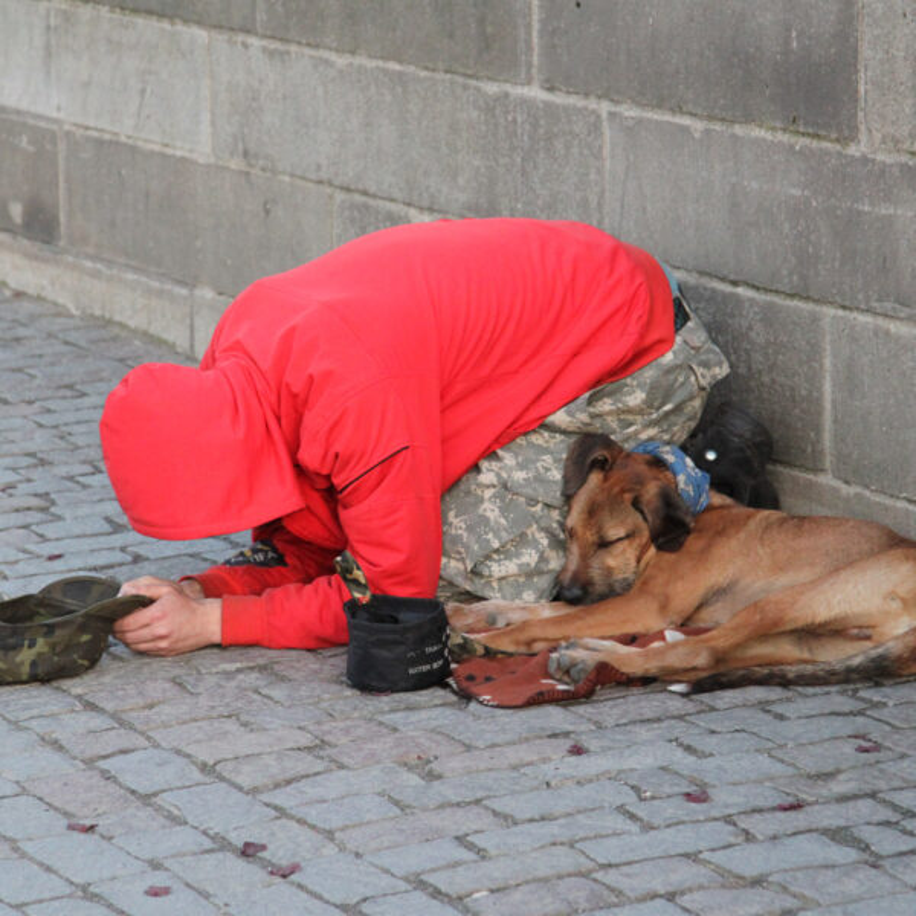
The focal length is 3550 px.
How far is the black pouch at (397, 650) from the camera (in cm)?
999.2
